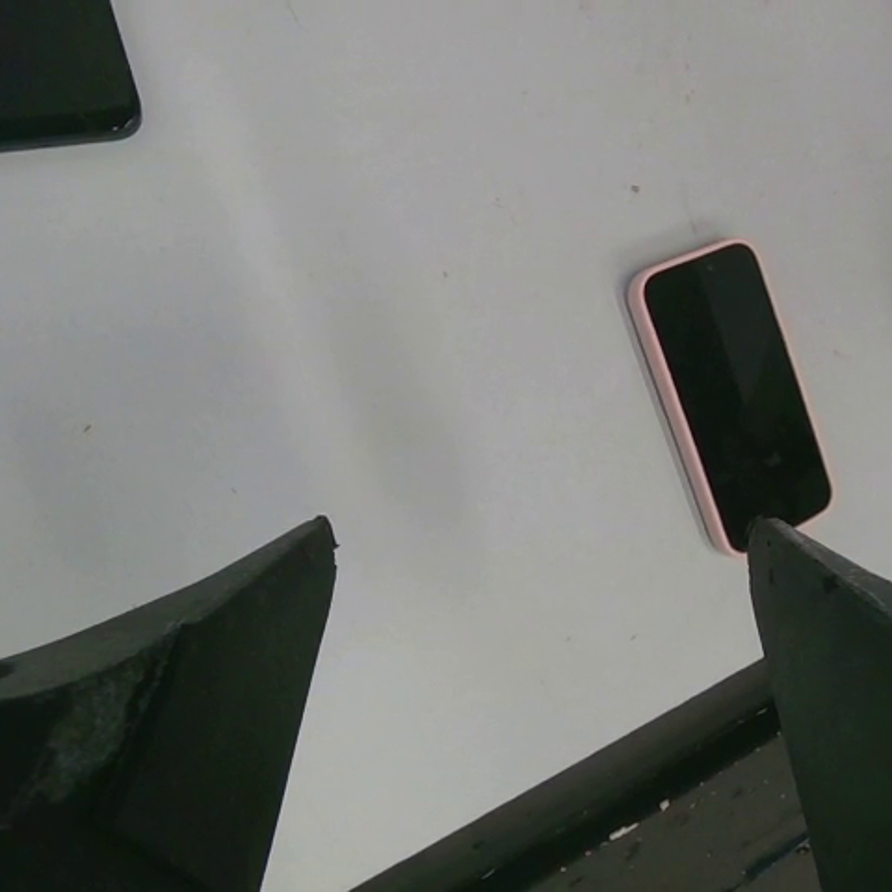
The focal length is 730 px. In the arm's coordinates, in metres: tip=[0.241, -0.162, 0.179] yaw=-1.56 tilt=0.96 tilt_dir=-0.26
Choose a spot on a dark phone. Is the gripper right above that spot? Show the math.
Dark phone: pixel (39, 75)
Spot straight below the gripper: (399, 503)
Error right in the image ≈ -0.130 m
Error up in the image ≈ 0.155 m
Image right, in the arm's axes = (cos(yaw), sin(yaw)) = (cos(-1.56), sin(-1.56)) = (0.011, -1.000)
Image up, in the arm's axes = (-sin(yaw), cos(yaw)) = (1.000, 0.011)
Move = error right × image right + error up × image up = -0.130 × (0.011, -1.000) + 0.155 × (1.000, 0.011) = (0.154, 0.132) m
New position = tip + move = (0.241, -0.162) + (0.154, 0.132) = (0.395, -0.030) m
Length of the move = √(0.154² + 0.132²) = 0.203 m
Lined up (within 0.02 m)? 0.203 ≥ 0.02, so no
